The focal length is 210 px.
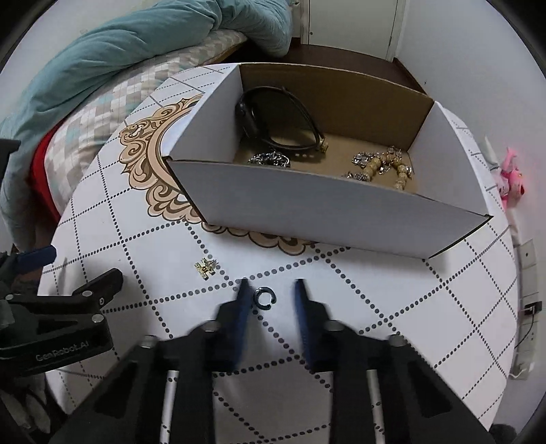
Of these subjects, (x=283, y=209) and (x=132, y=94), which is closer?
(x=283, y=209)

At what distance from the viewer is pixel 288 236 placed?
14.0 cm

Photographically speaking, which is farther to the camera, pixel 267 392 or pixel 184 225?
pixel 184 225

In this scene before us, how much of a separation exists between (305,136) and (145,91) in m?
0.333

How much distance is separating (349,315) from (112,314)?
17.6 cm

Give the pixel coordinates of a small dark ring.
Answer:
(263, 296)

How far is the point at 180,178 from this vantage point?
0.100m

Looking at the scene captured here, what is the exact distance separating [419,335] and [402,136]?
174mm

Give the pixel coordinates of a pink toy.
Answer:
(512, 178)

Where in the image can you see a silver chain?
(270,159)

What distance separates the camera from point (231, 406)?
9.7cm

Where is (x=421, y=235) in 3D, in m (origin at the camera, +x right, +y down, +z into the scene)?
(0.088, 0.002, 0.101)

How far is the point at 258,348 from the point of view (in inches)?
4.51

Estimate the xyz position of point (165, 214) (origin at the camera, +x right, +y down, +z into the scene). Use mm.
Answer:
(-86, -14, 155)

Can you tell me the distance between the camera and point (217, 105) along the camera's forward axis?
4.74 inches

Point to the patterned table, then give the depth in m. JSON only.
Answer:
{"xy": [137, 219], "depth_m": 0.156}

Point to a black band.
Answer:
[273, 120]

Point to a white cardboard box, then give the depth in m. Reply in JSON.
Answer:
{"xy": [328, 208], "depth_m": 0.100}

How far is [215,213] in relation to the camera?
0.130 metres

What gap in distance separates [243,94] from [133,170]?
13.6cm

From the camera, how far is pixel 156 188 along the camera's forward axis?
16.8cm

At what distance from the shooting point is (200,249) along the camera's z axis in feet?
0.468

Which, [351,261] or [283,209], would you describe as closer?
[283,209]
